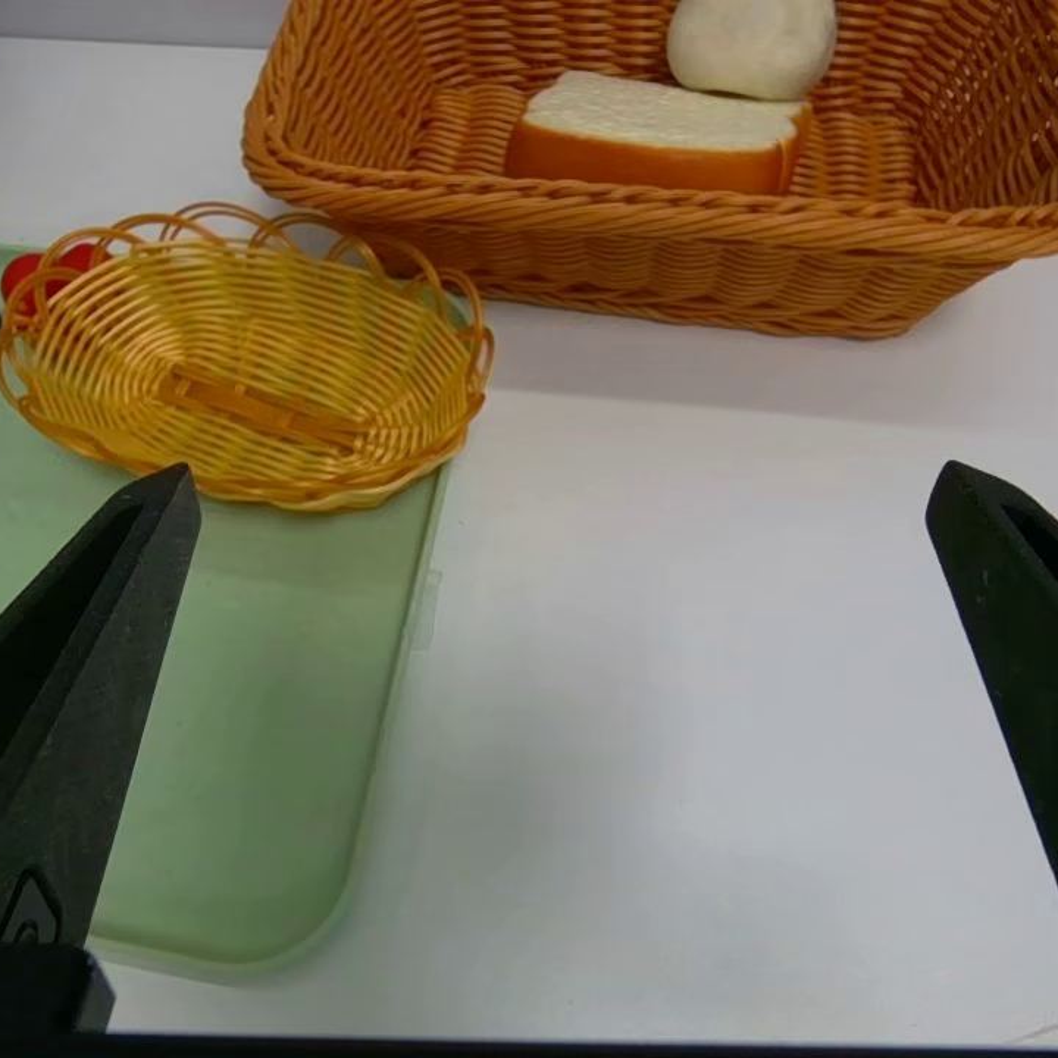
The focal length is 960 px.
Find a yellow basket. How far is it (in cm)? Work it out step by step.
Pixel: (238, 354)
Edges: (24, 282), (470, 419)
Apparent span = sqrt((470 - 24)^2 + (419 - 282)^2) = 467 px
Actual span: about 17.7 cm
Depth = focal length * actual span / apparent span = 960 * 17.7 / 467 = 36.4 cm
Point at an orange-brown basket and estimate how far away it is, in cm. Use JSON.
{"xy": [957, 171], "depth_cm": 38.7}
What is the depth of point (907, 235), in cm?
30.0
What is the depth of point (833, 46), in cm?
38.3
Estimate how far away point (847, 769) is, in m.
0.304
